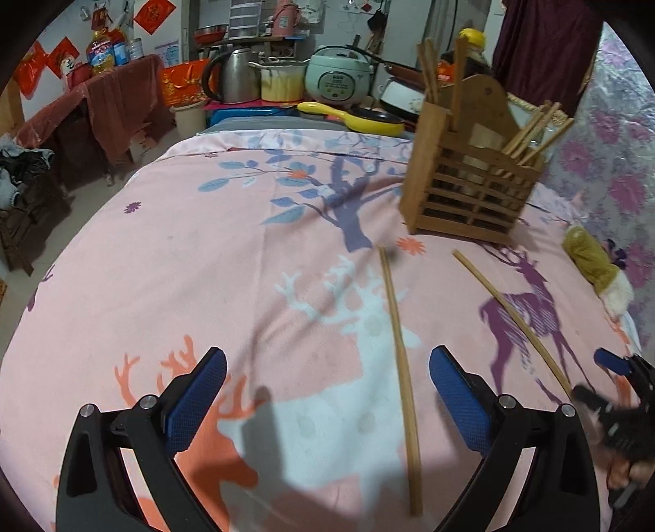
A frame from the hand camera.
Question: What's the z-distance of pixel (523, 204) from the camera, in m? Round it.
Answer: Approx. 0.22 m.

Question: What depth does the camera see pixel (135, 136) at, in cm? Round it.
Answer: Approx. 112 cm.

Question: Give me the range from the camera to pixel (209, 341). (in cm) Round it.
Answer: Approx. 15 cm.

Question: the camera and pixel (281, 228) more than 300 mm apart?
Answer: Nope.

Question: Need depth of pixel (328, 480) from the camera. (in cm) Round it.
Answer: Approx. 10 cm.

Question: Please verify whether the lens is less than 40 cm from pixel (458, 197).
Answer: Yep.

